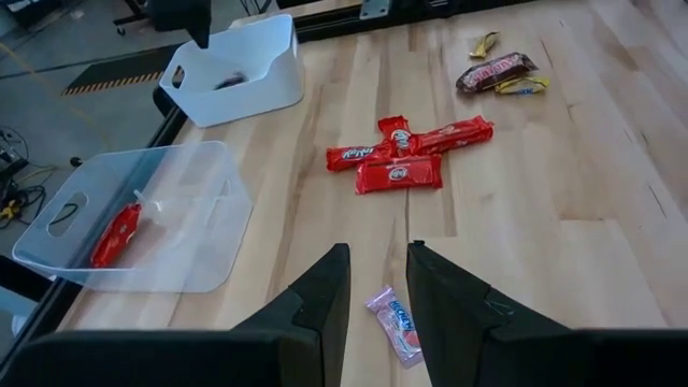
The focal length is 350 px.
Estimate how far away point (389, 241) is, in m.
0.330
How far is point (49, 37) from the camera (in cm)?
438.6
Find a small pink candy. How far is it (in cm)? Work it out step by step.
Location: (397, 325)
Edge pixels: (378, 295), (419, 362)
Size in pixels = sqrt((419 - 378)**2 + (362 - 295)**2) = 79 px
Physical size ~ 5.9 cm
Distance from the camera = focal length * physical size / size in pixels = 350 * 5.9 / 79 = 26.1 cm
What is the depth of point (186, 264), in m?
0.370
